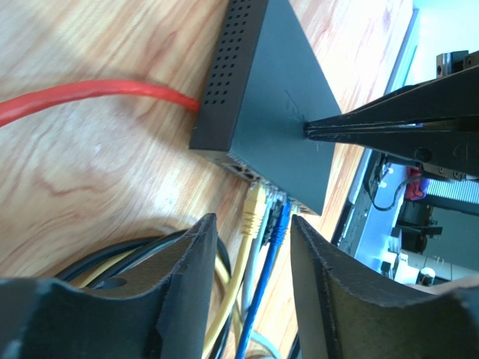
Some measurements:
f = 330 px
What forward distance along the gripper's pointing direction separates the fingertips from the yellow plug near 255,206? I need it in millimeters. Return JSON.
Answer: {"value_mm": 31}
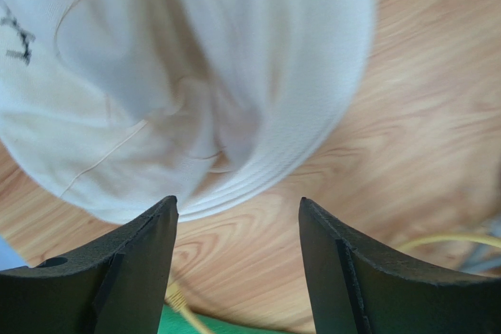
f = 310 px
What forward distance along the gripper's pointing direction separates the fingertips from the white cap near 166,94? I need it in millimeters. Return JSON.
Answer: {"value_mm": 47}
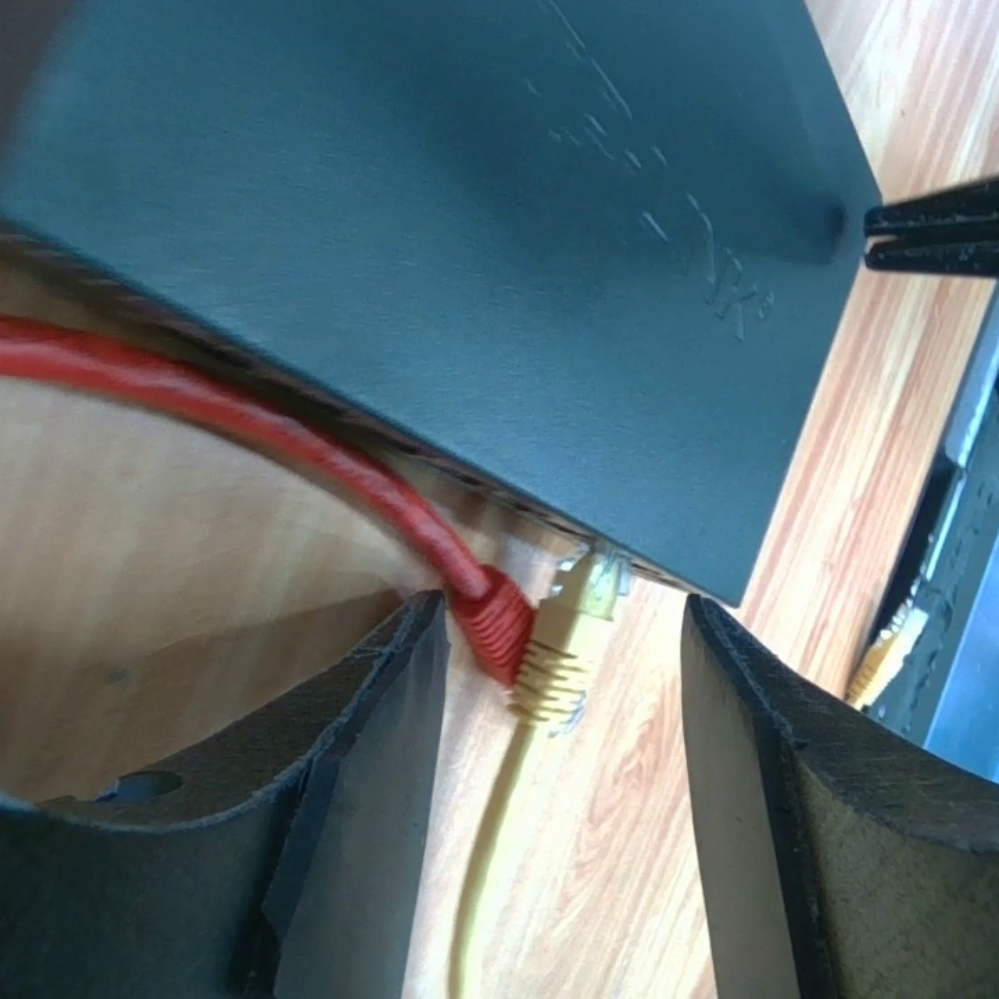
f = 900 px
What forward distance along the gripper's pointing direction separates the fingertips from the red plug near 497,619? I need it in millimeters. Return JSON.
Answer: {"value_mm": 6}
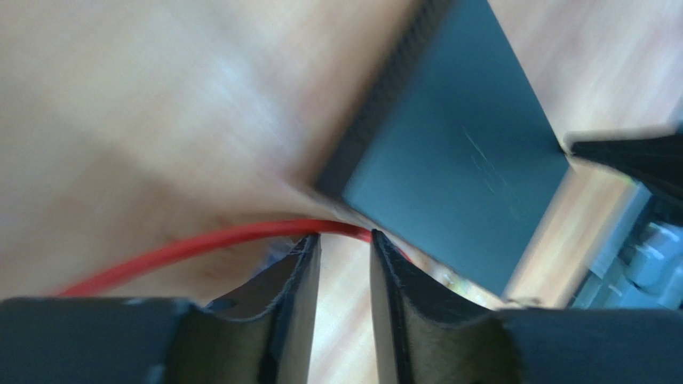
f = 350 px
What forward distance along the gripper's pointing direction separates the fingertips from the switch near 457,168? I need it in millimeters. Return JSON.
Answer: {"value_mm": 30}
